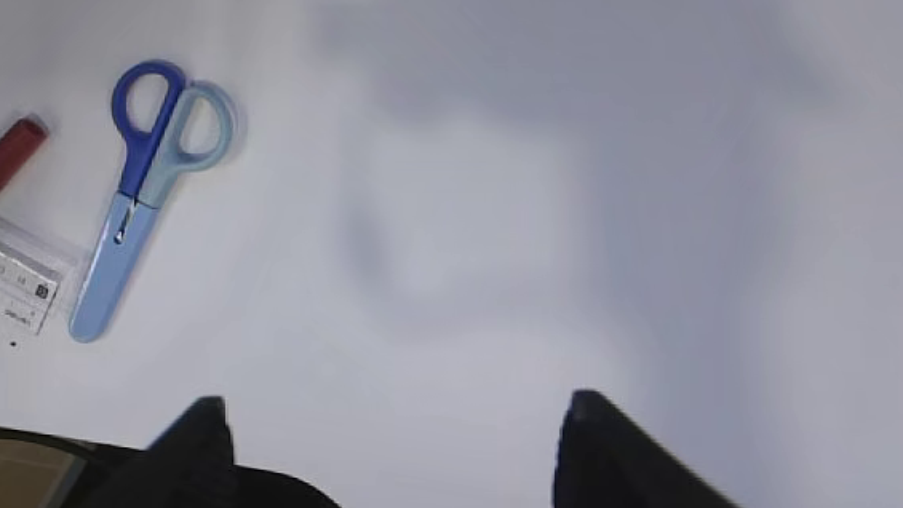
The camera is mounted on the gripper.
Question: Looking at the gripper, is the blue scissors at pixel (x=138, y=194) off to its left or its right?
Answer: It's left for the blue scissors at pixel (x=138, y=194).

Question: Advance the TCP 100 mm along its approach direction: would it remain short of the blue scissors at pixel (x=138, y=194)?
Answer: Yes

